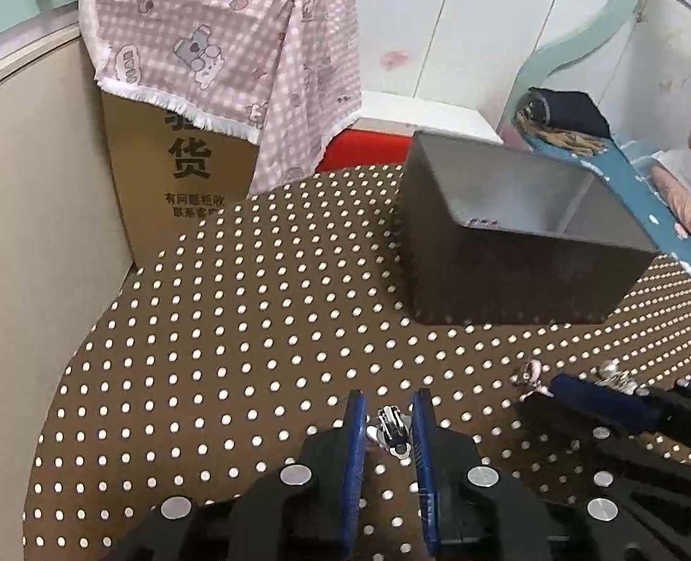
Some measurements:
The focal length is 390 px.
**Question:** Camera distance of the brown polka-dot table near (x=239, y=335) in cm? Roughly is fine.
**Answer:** 19 centimetres

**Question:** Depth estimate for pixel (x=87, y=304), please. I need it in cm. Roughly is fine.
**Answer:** 80 centimetres

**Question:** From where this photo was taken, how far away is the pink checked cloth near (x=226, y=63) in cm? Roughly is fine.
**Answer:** 59 centimetres

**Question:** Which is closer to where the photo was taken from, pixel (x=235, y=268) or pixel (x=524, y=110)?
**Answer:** pixel (x=235, y=268)

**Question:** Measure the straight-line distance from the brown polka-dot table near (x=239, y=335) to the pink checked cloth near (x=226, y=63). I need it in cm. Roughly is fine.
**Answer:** 60 centimetres

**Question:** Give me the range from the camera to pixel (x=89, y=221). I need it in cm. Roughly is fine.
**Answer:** 76 centimetres

